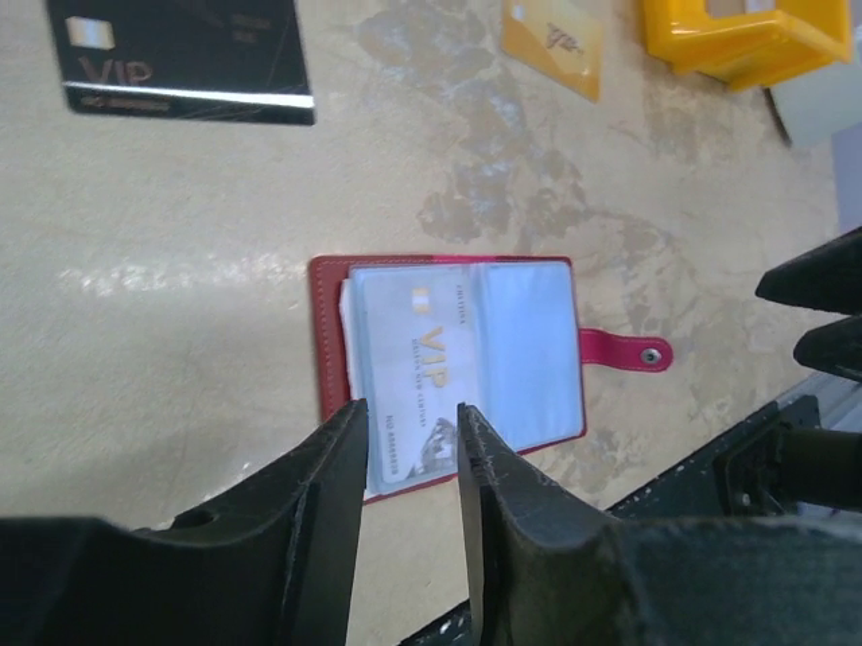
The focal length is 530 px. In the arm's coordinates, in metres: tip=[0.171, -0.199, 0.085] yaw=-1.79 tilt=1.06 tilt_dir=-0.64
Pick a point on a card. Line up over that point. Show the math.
Card: at (548, 34)
Going straight down, the gripper lands at: (307, 401)
Gap right in the picture ≈ 0.139 m
Gap up in the picture ≈ 0.207 m
Picture right, in the arm's axes = (cos(yaw), sin(yaw)) = (cos(-1.79), sin(-1.79)) = (-0.217, -0.976)
Picture up, in the arm's axes = (-sin(yaw), cos(yaw)) = (0.976, -0.217)
Move = gap right · picture right + gap up · picture up = 0.139 · (-0.217, -0.976) + 0.207 · (0.976, -0.217) = (0.172, -0.181) m
New position = tip + move = (0.171, -0.199) + (0.172, -0.181) = (0.343, -0.380) m
Length of the move = √(0.172² + (-0.181)²) = 0.250 m
Lined up to begin with (within 0.02 m)? 0.250 ≥ 0.02, so no
